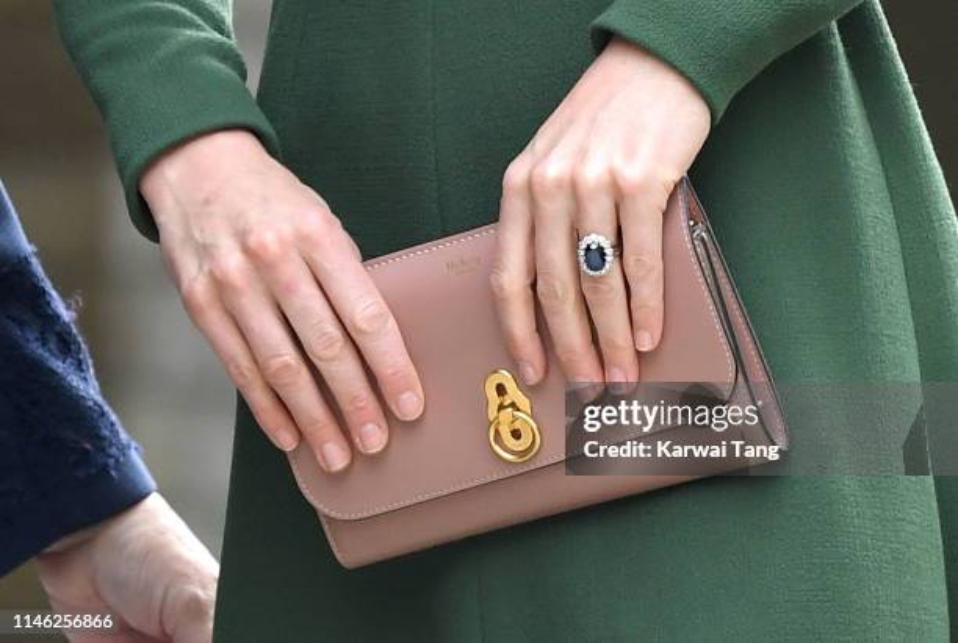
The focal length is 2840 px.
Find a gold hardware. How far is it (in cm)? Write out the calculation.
Location: (511, 418)
Edge pixels: (497, 371), (522, 460)
Size in the image = sqrt((522 - 497)**2 + (460 - 371)**2) = 92 px
Physical size ~ 4.2 cm
Depth = focal length * physical size / size in the image = 2840 * 4.2 / 92 = 129.7 cm
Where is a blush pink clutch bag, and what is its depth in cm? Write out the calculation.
Location: (473, 405)
Edge pixels: (304, 495), (736, 302)
Size in the image = sqrt((736 - 304)**2 + (495 - 302)**2) = 473 px
Physical size ~ 21.8 cm
Depth = focal length * physical size / size in the image = 2840 * 21.8 / 473 = 130.9 cm
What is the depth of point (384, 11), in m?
1.370
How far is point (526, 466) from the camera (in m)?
1.299
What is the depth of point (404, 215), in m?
1.367
